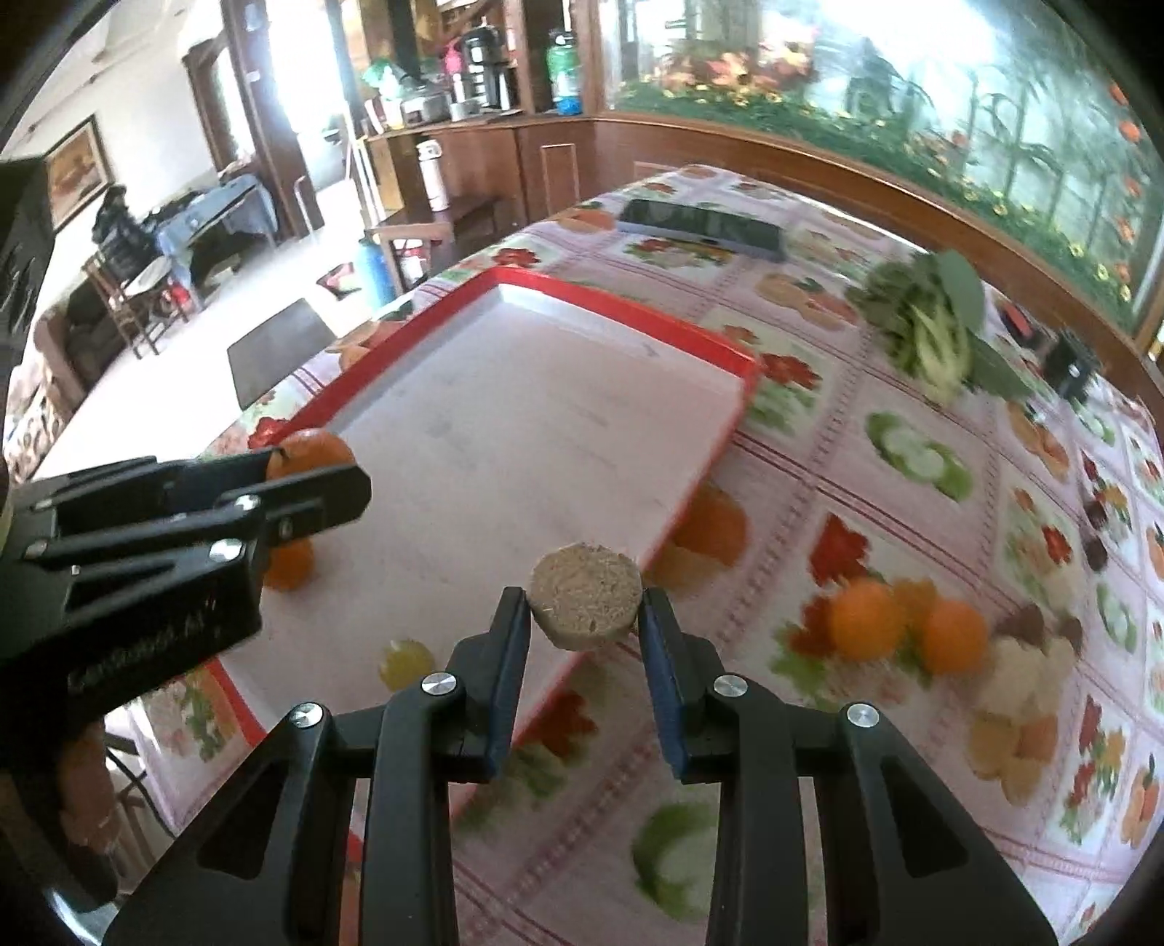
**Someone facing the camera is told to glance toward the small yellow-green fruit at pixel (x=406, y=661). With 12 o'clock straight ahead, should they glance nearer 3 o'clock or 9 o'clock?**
3 o'clock

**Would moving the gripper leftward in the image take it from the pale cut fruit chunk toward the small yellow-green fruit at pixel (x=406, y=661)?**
yes

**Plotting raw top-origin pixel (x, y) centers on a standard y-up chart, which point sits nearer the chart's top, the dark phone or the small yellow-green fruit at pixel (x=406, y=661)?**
the small yellow-green fruit

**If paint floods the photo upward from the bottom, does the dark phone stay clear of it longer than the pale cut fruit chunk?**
yes

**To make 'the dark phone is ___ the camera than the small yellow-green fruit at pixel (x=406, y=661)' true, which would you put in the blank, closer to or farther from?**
farther from

